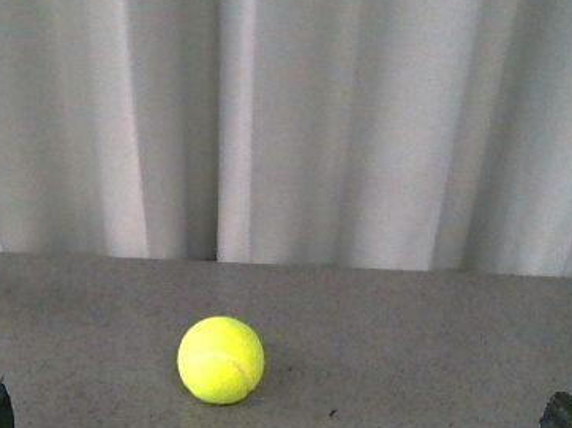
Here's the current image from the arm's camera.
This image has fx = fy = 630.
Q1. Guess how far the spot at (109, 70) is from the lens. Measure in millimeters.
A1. 590 mm

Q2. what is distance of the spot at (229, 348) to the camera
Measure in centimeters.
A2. 46.3 cm

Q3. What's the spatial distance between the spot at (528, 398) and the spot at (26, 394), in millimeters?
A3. 409 mm

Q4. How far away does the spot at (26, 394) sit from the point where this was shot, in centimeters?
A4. 47.8 cm

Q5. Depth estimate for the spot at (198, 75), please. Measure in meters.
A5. 0.627 m

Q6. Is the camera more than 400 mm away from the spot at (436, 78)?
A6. Yes

